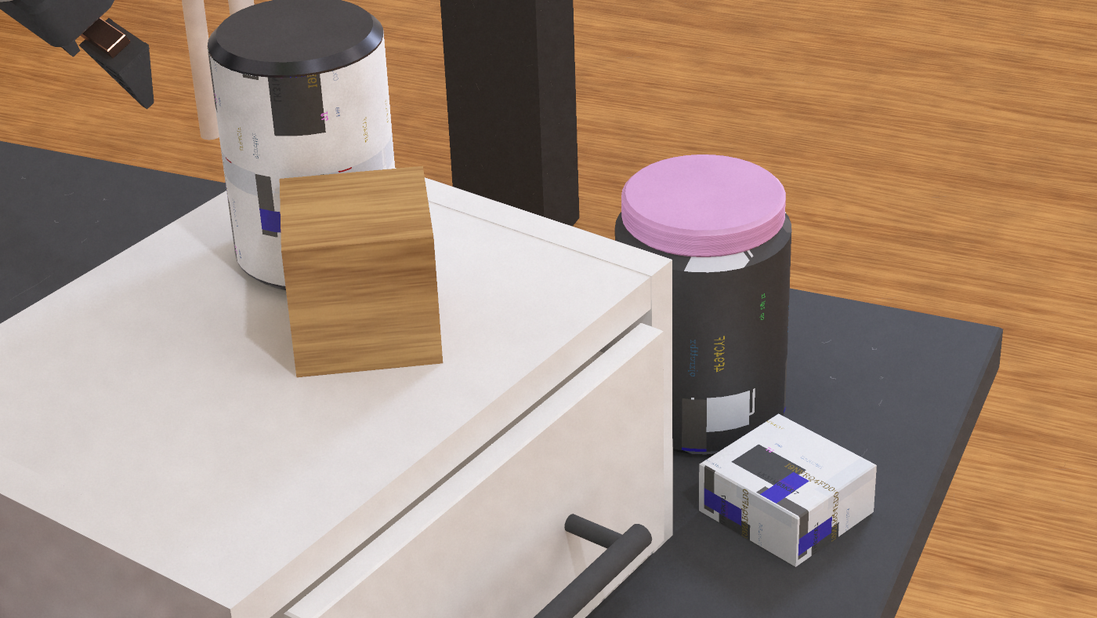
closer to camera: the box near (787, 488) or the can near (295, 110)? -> the can
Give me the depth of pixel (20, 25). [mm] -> 3071 millimeters
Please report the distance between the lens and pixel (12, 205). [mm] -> 1278 millimeters
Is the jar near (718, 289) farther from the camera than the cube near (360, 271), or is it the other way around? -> the jar
